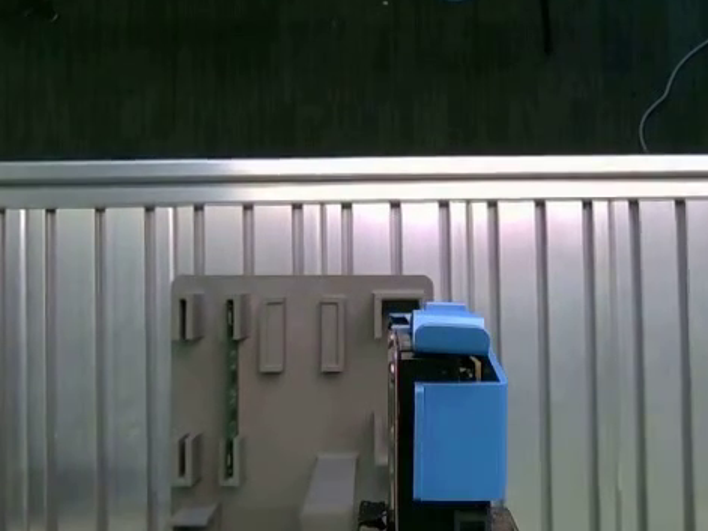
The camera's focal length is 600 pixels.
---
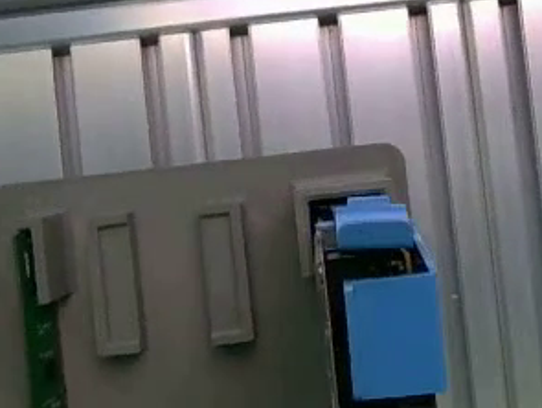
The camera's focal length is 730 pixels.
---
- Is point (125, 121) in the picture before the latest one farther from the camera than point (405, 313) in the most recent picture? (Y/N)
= Y
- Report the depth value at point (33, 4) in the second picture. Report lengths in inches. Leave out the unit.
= 12.8
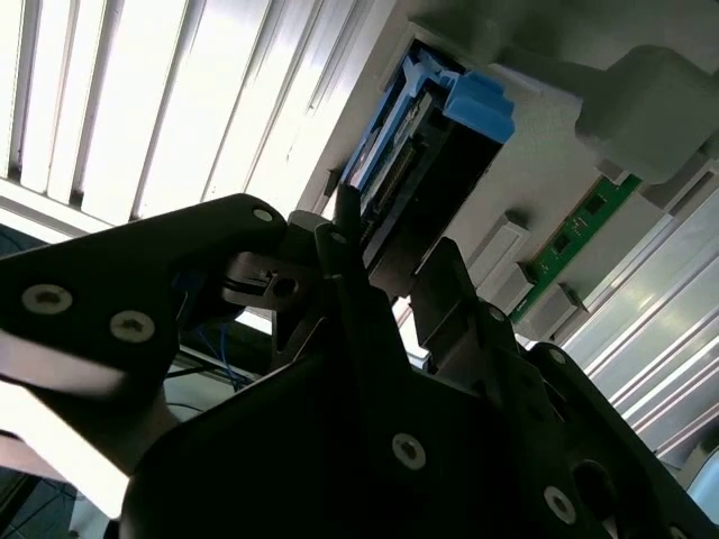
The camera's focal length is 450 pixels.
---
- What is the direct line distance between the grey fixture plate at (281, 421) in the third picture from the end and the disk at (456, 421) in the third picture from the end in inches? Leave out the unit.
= 14.6
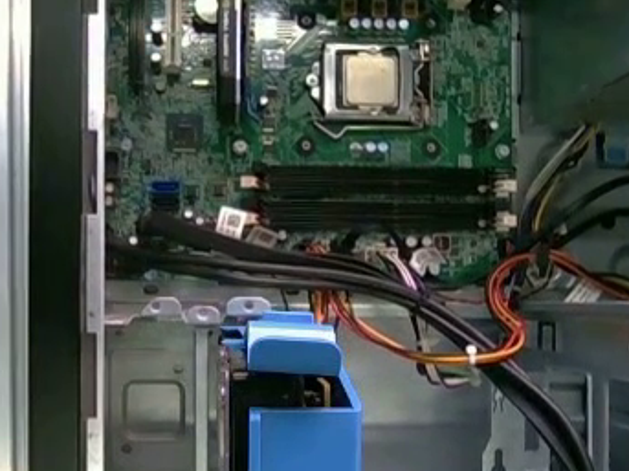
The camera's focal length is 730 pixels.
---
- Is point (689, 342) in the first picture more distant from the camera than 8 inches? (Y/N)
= Y
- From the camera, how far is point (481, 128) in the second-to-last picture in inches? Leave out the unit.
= 4.2
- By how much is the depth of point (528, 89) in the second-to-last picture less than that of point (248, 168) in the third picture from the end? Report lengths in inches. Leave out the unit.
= 2.7
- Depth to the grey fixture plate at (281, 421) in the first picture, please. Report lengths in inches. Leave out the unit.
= 18.5
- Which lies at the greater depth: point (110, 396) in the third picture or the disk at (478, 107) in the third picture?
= disk at (478, 107) in the third picture
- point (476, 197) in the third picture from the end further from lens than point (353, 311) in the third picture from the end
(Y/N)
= Y
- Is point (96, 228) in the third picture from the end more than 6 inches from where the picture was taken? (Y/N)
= Y
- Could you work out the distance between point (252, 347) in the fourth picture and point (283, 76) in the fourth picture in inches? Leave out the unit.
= 13.0
